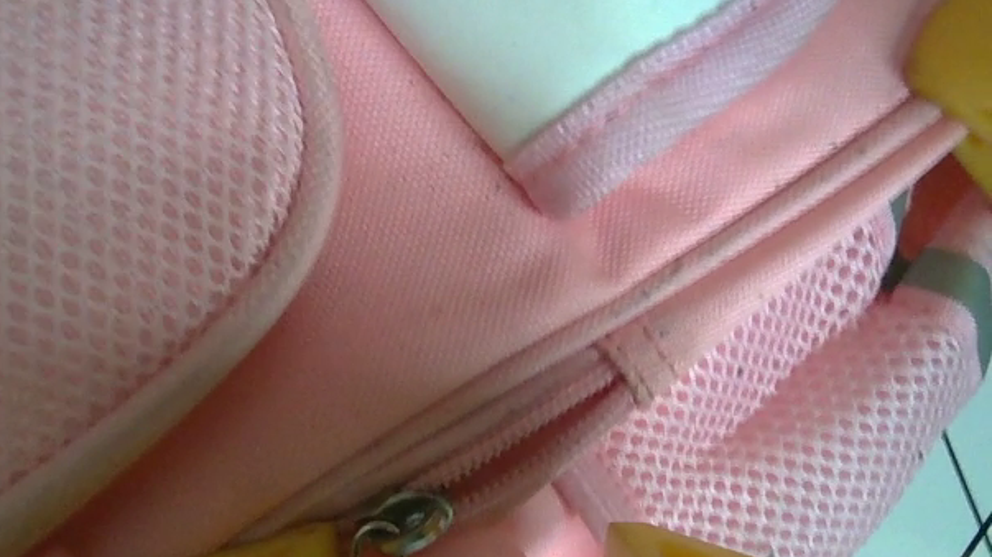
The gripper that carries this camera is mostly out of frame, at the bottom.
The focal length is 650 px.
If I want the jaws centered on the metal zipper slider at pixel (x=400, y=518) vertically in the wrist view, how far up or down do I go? Up: 11mm
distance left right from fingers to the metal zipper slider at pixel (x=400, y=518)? Left: 10mm
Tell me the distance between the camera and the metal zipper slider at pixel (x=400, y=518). 85mm
